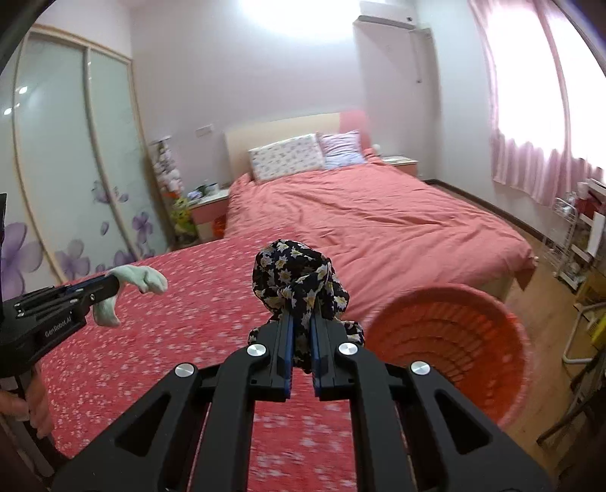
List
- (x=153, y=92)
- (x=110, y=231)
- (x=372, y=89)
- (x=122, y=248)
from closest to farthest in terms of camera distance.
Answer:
1. (x=110, y=231)
2. (x=122, y=248)
3. (x=153, y=92)
4. (x=372, y=89)

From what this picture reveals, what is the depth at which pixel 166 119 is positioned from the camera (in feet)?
5.902

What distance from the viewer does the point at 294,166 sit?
6.694 ft

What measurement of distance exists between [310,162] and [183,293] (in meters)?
1.898

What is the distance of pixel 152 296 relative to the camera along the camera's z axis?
16.09 inches

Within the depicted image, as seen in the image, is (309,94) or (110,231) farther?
(309,94)

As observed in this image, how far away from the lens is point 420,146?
2.514 meters

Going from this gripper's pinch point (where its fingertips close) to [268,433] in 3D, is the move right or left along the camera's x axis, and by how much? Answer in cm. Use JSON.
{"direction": "left", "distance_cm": 3.6}

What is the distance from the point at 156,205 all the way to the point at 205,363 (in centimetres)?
233.7

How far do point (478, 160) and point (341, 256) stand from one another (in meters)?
2.344

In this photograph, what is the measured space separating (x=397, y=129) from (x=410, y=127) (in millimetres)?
200

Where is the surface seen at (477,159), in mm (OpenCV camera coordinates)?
(1960, -988, 1961)

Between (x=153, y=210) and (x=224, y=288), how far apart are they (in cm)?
210.8

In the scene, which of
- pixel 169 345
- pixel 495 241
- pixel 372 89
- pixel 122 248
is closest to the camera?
pixel 169 345

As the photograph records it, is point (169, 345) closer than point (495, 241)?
Yes

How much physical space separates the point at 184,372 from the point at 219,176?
2.426m

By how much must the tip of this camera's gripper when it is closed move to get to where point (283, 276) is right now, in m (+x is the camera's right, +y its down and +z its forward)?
(-0.012, -0.020, 0.001)

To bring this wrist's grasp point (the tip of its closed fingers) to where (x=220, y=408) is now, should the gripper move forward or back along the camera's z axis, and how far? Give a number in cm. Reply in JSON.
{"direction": "back", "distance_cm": 8.1}

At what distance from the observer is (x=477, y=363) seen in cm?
28.7

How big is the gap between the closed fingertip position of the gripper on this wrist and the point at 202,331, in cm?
26.2

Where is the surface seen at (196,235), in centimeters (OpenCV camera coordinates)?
(-110.0, -11.8, 224.1)

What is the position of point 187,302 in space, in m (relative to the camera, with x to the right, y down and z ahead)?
(-0.211, 0.102, 0.381)

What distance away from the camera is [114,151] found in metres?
1.309

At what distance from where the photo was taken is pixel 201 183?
86.58 inches

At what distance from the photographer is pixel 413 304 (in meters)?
0.345

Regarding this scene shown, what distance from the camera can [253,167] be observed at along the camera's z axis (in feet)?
6.559

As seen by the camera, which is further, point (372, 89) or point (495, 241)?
point (372, 89)
